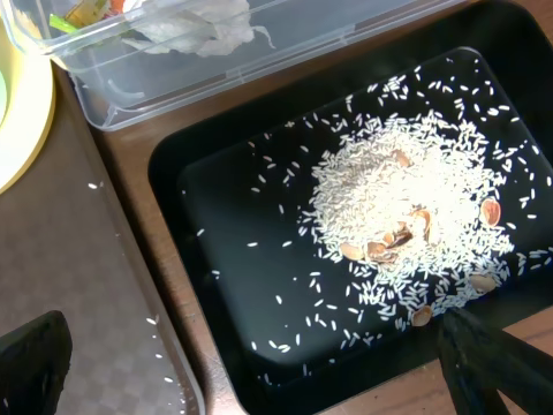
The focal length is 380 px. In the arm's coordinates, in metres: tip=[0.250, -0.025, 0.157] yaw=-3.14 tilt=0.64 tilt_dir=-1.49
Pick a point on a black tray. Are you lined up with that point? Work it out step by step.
Black tray: at (205, 165)
Where the gripper would land, going straight down: (260, 307)
Error right in the image ≈ -0.041 m
Error up in the image ≈ 0.100 m
Image right, in the arm's axes = (cos(yaw), sin(yaw)) = (cos(-3.14), sin(-3.14)) = (-1.000, -0.002)
Image up, in the arm's axes = (-sin(yaw), cos(yaw)) = (0.002, -1.000)
Move = error right × image right + error up × image up = -0.041 × (-1.000, -0.002) + 0.100 × (0.002, -1.000) = (0.041, -0.100) m
Goal = tip + move = (0.250, -0.025) + (0.041, -0.100) = (0.291, -0.125) m
Distance to move = √(0.041² + (-0.100)²) = 0.108 m
Lined up (within 0.02 m)? 0.108 ≥ 0.02, so no
